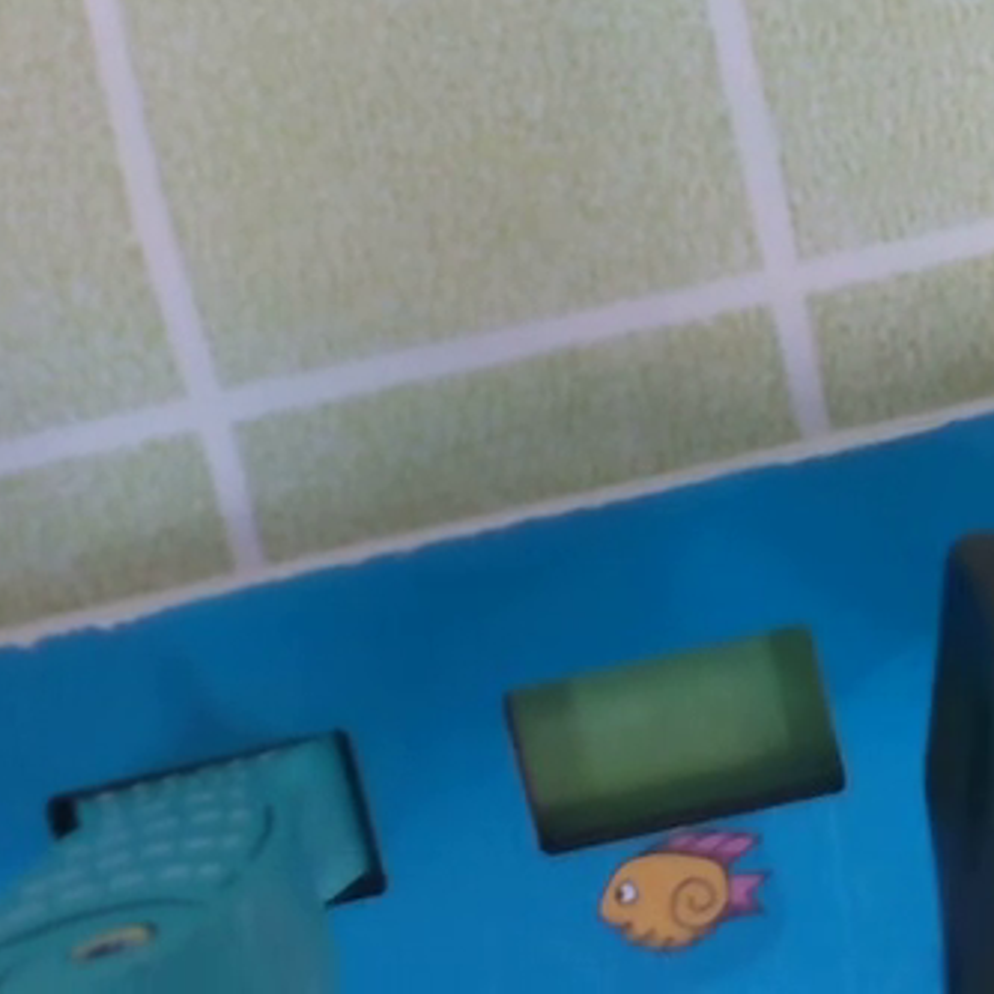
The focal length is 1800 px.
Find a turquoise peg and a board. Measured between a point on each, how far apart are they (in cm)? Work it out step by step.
Turquoise peg: pixel (156, 888), depth: about 12.1 cm
Board: pixel (514, 592), depth: about 13.9 cm
Offset in the image plane: about 2.9 cm
Depth offset = 13.9 - 12.1 = 1.8 cm
Straight-line distance = sqrt(offset in the image plane^2 + depth offset^2) = sqrt(2.9^2 + 1.8^2) = 3.4 cm
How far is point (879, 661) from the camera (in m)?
0.14
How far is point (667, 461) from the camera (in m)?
0.14
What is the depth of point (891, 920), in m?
0.14
